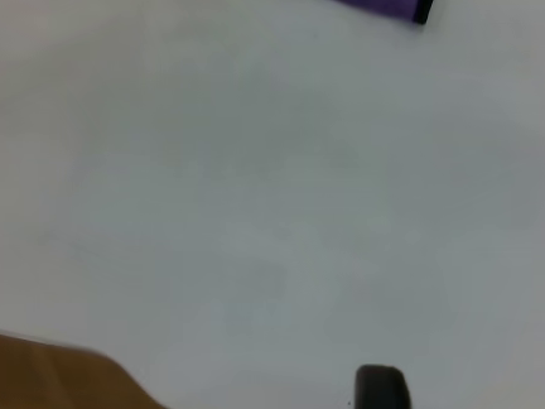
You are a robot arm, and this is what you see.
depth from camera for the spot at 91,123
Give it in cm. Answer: 49.7 centimeters
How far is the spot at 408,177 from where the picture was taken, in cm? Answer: 48.3 centimeters
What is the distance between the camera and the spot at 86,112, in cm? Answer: 50.0 centimeters
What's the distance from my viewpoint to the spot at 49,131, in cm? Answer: 49.6 centimeters
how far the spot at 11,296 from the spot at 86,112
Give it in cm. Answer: 12.5 centimeters
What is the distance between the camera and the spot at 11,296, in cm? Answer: 46.2 centimeters
